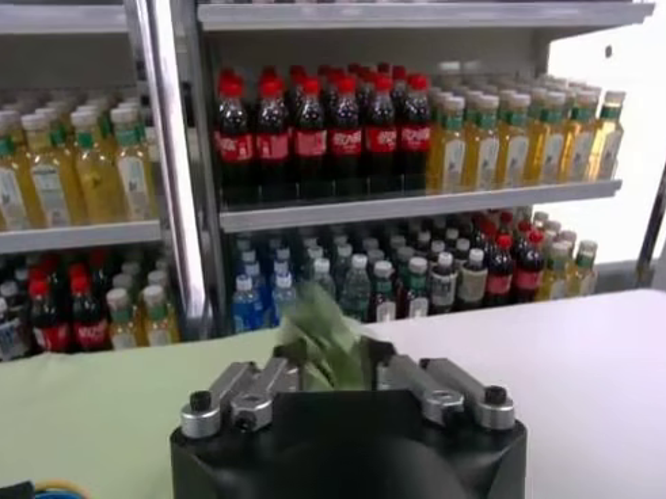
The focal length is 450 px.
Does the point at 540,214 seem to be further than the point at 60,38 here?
Yes

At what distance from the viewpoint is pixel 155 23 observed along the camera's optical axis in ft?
2.037

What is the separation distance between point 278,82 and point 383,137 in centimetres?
22.2

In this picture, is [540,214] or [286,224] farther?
[540,214]

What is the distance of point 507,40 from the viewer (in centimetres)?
120.4

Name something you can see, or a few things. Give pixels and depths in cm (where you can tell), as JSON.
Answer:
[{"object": "dark cola bottles", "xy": [318, 129], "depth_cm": 84.9}, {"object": "lower-shelf water bottles", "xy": [292, 285]}]

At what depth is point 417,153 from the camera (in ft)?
2.970

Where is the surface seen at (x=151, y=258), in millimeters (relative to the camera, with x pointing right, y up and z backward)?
(-425, -20, -1038)

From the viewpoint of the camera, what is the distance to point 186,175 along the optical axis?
698mm

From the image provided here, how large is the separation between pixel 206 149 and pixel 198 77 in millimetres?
119

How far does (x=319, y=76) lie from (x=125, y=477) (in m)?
0.911

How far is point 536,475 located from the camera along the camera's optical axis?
0.251 meters

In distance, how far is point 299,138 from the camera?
84.7 cm

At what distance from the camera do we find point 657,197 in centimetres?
93.5

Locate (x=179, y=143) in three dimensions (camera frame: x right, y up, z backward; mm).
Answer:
(-235, 163, -683)

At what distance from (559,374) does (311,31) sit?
38.28 inches

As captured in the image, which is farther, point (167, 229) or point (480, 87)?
point (480, 87)

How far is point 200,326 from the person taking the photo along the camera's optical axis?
2.562ft
